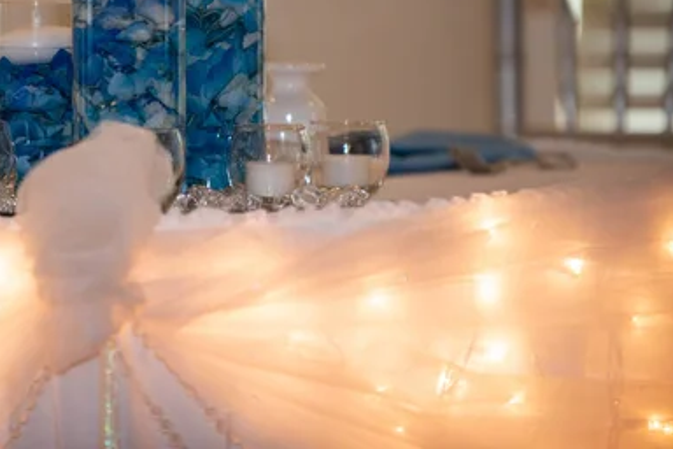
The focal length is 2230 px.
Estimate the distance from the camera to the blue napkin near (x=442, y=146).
213 centimetres
